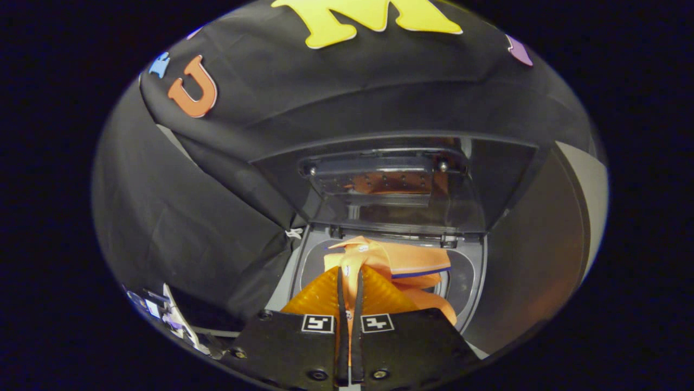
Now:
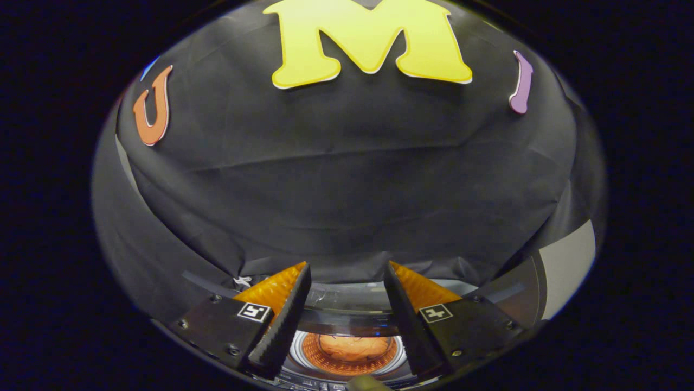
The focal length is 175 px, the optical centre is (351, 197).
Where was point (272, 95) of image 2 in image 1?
[309, 54]
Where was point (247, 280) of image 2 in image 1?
[298, 232]
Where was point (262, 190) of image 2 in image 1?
[312, 130]
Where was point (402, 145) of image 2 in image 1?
[424, 80]
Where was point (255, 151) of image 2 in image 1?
[302, 97]
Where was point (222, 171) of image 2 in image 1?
[273, 120]
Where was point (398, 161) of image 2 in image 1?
[425, 93]
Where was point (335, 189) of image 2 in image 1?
[376, 121]
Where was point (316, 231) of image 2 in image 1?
hidden
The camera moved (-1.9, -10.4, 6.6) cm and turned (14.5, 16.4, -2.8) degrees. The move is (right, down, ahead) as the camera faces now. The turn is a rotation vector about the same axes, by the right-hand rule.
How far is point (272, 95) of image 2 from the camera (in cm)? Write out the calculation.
Same point in image 1: (309, 54)
Lens distortion: too large to triangulate
Depth by eye ≈ 25.2 cm
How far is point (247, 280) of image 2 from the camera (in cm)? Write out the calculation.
Same point in image 1: (298, 232)
Lens distortion: too large to triangulate
Depth by eye ≈ 88.4 cm
